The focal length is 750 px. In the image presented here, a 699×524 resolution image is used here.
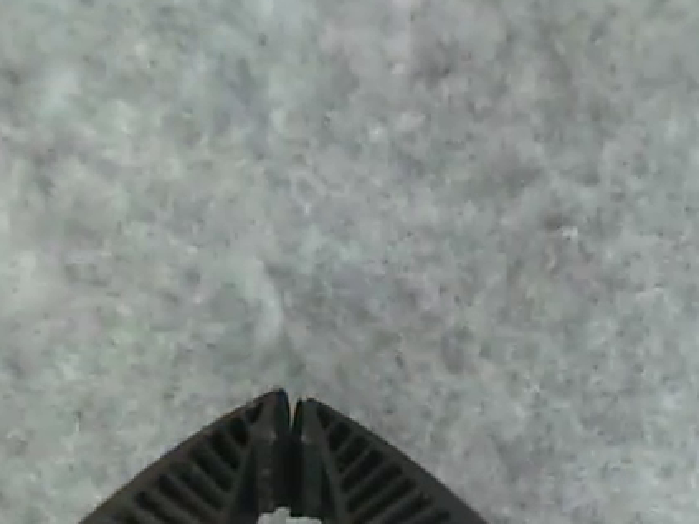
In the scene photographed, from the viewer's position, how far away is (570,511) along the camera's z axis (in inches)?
5.51

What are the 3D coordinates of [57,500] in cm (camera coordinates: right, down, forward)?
(-4.9, 4.0, 12.4)

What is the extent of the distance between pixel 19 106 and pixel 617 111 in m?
0.102

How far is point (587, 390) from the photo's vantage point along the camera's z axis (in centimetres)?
13.9

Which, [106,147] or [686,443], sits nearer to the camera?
[106,147]

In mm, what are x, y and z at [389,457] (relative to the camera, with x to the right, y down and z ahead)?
(6, 28, 107)

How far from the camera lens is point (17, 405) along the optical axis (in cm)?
12.2

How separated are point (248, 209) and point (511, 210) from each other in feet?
0.152

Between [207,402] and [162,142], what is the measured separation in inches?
1.74

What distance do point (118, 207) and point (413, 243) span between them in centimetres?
5.0

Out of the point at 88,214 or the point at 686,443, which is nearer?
the point at 88,214

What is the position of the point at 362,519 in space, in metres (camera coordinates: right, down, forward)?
(0.002, 0.034, 0.097)

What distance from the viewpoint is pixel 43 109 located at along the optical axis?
4.74 inches

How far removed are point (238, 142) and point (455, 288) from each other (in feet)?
0.148

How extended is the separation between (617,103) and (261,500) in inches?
3.60

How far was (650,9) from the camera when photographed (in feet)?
0.448

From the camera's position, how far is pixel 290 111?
127mm

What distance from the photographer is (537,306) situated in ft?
0.447

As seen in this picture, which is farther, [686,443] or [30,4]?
[686,443]

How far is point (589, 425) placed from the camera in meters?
0.139

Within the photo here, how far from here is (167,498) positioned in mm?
98
